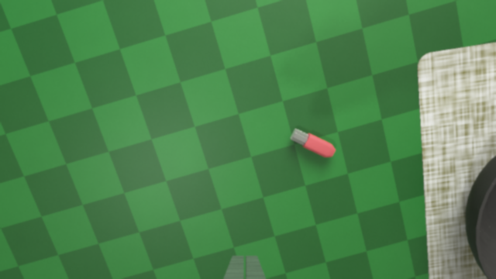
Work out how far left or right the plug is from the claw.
Right: 6.9cm
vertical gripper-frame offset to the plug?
Up: 2.4cm
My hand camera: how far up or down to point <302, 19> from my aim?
Up: 14.5cm
